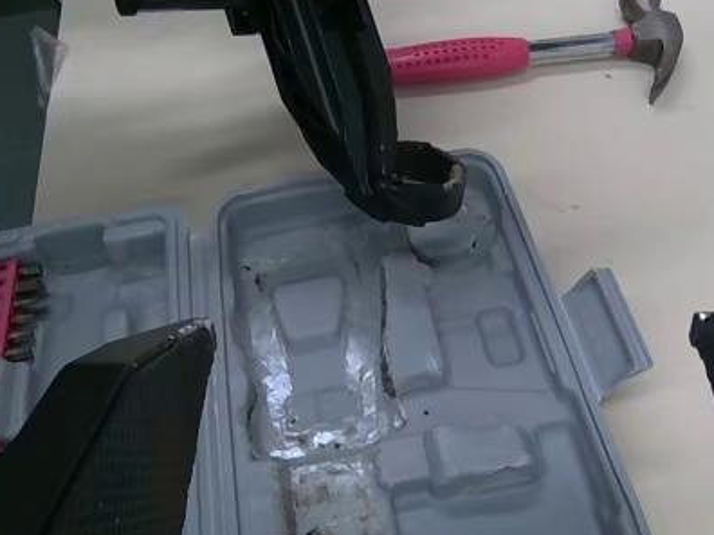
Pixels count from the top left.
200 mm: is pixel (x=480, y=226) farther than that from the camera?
Yes
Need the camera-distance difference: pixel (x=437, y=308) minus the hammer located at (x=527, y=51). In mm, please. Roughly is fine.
Approx. -85 mm
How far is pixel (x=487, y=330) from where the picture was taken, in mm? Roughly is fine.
Approx. 260 mm
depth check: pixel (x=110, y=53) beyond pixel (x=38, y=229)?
Yes
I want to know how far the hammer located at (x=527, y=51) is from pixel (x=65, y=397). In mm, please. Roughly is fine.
Approx. 327 mm
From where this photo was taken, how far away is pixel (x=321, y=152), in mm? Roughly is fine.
Approx. 243 mm
